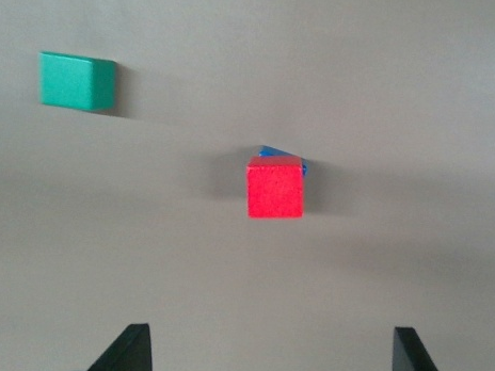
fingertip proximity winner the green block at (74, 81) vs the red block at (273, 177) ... red block
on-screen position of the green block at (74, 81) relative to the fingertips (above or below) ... above
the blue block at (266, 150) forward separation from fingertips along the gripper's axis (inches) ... 11.5
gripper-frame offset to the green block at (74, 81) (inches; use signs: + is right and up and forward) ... (-8.0, 5.2, 9.5)
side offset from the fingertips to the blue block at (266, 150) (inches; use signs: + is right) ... -1.0
